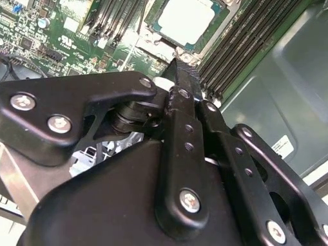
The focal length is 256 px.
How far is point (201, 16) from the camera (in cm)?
24.1
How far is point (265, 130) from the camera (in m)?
0.210
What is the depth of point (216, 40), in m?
0.259
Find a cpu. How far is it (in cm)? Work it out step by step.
Position in the image: (183, 17)
Opposite edges: (166, 3), (205, 30)
Apparent size = √((205 − 166)² + (30 − 3)²) = 47 px
Actual size ≈ 4.5 cm
Depth = focal length × actual size / apparent size = 256 × 4.5 / 47 = 24.5 cm
